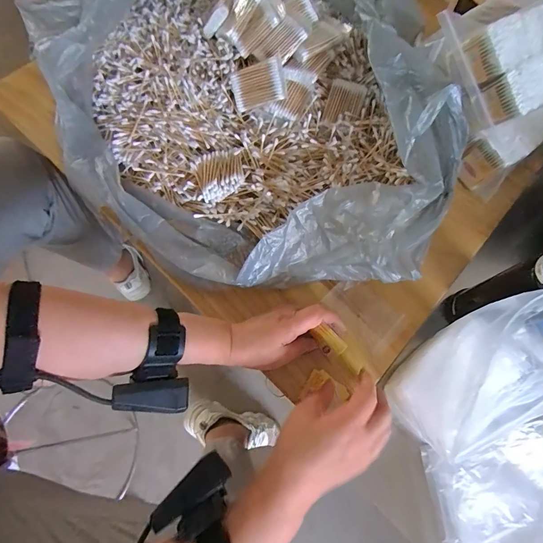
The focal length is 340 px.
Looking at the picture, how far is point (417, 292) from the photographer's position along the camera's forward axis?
44.4cm

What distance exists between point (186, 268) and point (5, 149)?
424 mm

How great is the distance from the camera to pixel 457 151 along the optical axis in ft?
1.24

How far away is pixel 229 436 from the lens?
26.82 inches

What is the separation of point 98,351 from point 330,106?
451mm

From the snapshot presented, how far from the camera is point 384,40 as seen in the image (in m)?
0.42

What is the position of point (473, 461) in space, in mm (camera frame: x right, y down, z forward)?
(235, 219, 389)

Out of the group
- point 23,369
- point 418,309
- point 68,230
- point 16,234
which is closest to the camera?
point 23,369

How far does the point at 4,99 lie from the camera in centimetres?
60.9

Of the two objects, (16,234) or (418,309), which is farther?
(16,234)

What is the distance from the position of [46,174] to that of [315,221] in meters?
0.51

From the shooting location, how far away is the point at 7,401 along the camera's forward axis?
3.008 ft

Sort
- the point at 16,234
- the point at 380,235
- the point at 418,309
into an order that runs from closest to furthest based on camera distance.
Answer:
1. the point at 380,235
2. the point at 418,309
3. the point at 16,234

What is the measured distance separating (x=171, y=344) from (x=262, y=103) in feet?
1.19

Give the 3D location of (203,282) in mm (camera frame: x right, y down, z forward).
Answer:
(-91, 14, 460)

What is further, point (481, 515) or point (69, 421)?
point (69, 421)

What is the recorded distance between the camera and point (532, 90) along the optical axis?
0.37m

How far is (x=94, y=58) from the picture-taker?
533 mm

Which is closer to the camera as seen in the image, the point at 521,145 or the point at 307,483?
the point at 307,483

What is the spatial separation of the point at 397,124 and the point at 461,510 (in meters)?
0.44

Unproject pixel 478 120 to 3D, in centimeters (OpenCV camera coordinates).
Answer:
(27.4, -19.9, 41.8)

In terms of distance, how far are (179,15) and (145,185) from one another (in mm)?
303

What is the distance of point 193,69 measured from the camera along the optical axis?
0.51 meters
